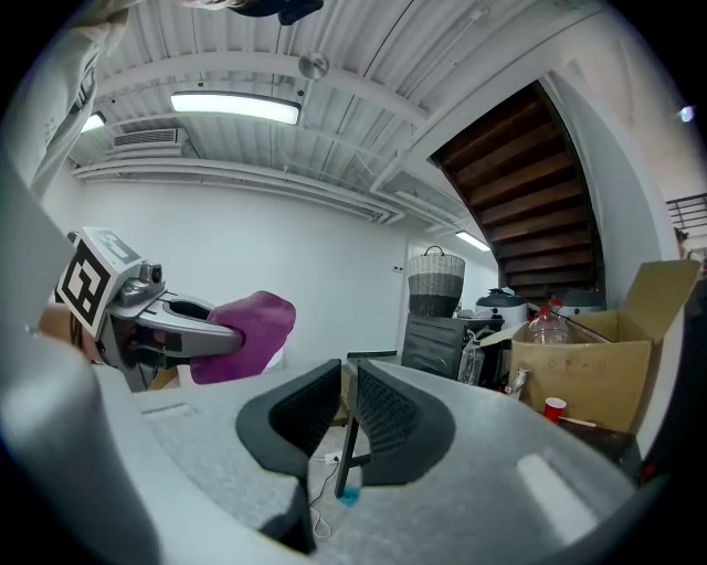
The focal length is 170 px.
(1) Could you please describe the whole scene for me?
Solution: This is a fisheye view of an indoor room with white walls, a white ribbed ceiling with exposed pipes, and the underside of a wooden staircase on the right. A gripper with dark jaws is in the foreground, and another gripper-like device on the left is holding a purple item. On the right there are a woven basket, a dark cabinet and an open cardboard box with various items around it.
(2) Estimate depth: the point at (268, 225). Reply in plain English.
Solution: About 6.8 ft from the camera.
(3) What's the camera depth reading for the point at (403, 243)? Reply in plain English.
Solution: It's roughly 9.3 ft from the lens.
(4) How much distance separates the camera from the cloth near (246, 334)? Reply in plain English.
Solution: Depth: 0.5 ft.
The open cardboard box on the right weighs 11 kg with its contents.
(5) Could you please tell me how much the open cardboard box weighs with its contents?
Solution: The open cardboard box weighs 11 kg with its contents.
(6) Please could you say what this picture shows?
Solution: It shows a wide-angle view from a gripper in a cluttered indoor room, with a second gripping device holding something purple.
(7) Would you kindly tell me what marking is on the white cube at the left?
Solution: It has a black-and-white square fiducial marker on it.
